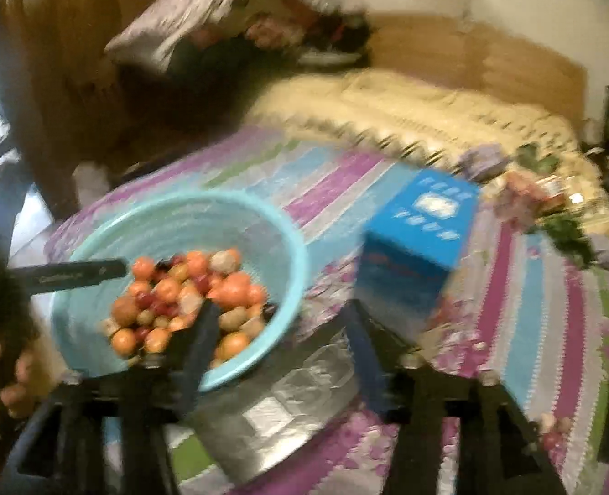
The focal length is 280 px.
**Question:** 10 cm: is the blue box at (413, 247) farther than that from the camera? (Y/N)
**Answer:** Y

**Question:** Ranking pixel (169, 50) and pixel (243, 32) by distance from the camera, which comes out farther?
**Answer:** pixel (243, 32)

**Question:** Camera distance of pixel (291, 242)?
**Answer:** 33.9 cm

**Question:** Which is nearer to the camera, would you say: pixel (226, 17) or pixel (362, 122)?
**Answer:** pixel (362, 122)

**Question:** Would you say pixel (211, 74) sits under 140 cm away from the camera? (Y/N)
**Answer:** Y

**Question:** What is the distance between pixel (243, 32) and the blue box at (413, 247), measured point to point?
**Answer:** 139.5 cm

**Question:** How far away does pixel (127, 40) sit from the point where this was shot?
**Answer:** 81.1 cm

**Question:** Give me the direct distance from pixel (226, 17) to pixel (362, 122).
**Answer:** 92.8 cm

